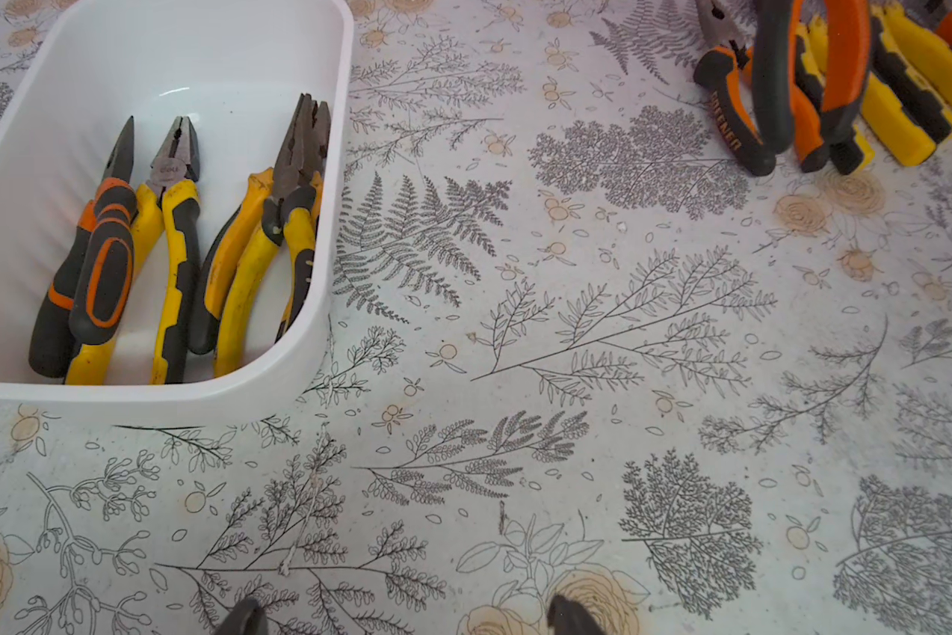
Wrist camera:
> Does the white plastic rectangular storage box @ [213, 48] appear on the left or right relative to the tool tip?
left
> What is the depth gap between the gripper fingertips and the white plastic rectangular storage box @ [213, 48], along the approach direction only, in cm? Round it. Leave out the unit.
28
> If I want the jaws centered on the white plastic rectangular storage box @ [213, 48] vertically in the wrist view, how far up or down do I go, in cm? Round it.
up: 9
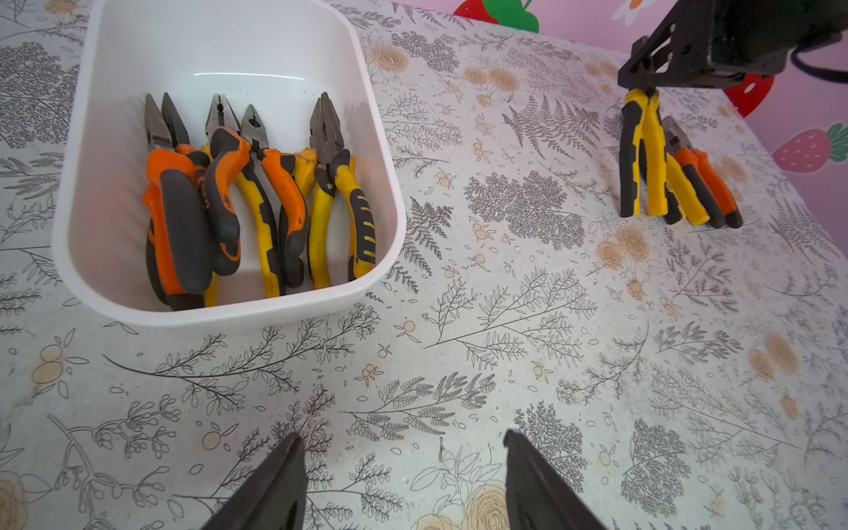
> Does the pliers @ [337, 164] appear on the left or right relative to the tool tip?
left
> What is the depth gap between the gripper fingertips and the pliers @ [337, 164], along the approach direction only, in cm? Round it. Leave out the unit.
16
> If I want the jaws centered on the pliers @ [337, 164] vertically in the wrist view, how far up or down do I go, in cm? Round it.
up: 6
